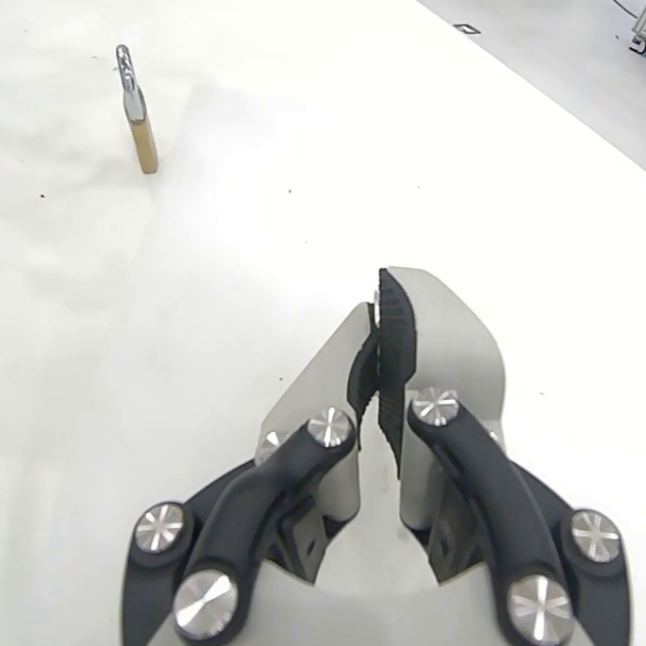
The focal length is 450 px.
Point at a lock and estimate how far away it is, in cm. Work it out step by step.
Pixel: (140, 125)
Opposite edges: (120, 44), (150, 173)
Size in pixels = √((150 − 120)² + (173 − 44)²) = 132 px
True size ≈ 7.2 cm
Distance = focal length × true size / size in pixels = 450 × 7.2 / 132 = 24.5 cm
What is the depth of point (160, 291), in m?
0.22
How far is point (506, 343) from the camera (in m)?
0.23
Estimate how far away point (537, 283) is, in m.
0.27
